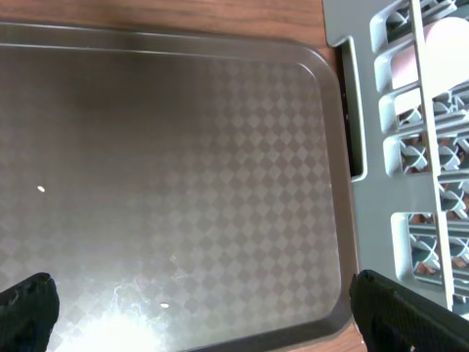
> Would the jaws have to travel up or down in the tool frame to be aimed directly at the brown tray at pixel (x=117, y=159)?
down
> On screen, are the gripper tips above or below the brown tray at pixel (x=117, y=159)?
below
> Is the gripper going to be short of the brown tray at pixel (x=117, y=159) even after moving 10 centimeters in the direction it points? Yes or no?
yes
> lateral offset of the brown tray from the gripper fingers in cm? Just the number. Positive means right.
-7.3
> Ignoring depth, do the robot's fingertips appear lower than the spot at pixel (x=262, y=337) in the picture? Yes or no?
no
